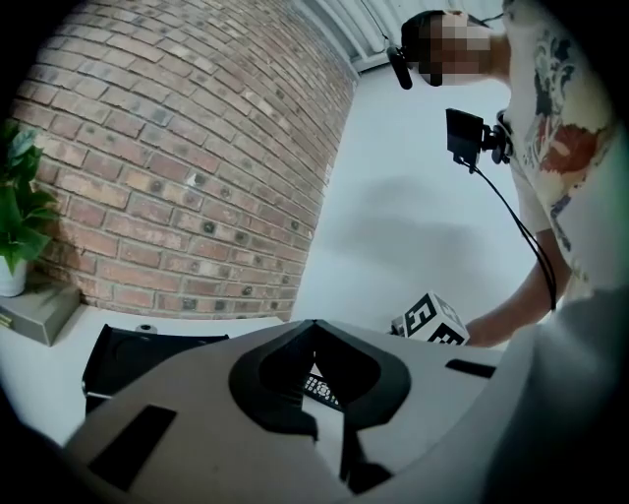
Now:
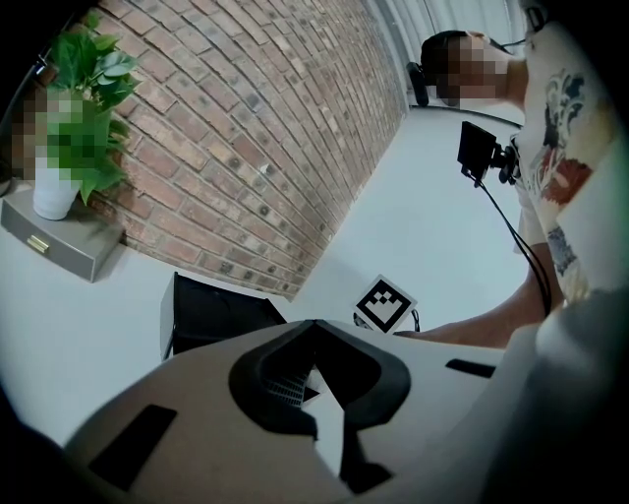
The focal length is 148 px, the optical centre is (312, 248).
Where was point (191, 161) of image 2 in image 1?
[114, 202]
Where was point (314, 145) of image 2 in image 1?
[248, 135]
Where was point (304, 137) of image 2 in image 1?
[231, 130]
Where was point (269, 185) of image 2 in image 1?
[205, 196]
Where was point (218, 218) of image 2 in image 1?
[158, 251]
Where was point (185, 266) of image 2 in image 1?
[145, 312]
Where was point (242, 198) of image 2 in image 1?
[177, 221]
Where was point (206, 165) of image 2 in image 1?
[129, 200]
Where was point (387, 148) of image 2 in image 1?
[347, 118]
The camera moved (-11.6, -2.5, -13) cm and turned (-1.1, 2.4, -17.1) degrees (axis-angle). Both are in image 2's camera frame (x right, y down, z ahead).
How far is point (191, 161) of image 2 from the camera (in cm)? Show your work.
In image 1: (114, 202)
Lens distortion: too large to triangulate
Depth by eye ~ 28.4 cm
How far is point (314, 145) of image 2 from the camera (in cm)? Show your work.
In image 1: (248, 135)
Lens distortion: too large to triangulate
Depth by eye ~ 51.9 cm
